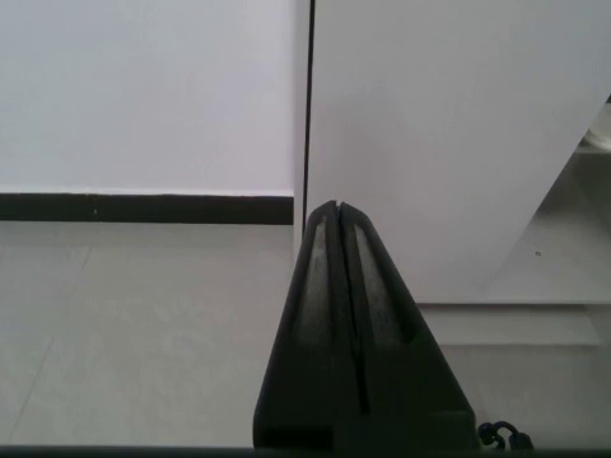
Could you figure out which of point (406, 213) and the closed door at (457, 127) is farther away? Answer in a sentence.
Point (406, 213) is deeper.
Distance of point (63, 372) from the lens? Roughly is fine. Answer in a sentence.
It's about 59 cm away.
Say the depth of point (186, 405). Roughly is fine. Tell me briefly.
57 cm from the camera.
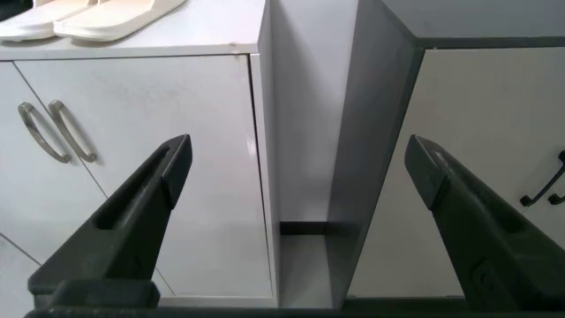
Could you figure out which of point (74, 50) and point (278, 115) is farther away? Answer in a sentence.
Point (278, 115) is deeper.
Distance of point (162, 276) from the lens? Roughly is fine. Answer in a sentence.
It's about 74 cm away.
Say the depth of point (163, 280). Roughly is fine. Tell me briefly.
75 cm from the camera.
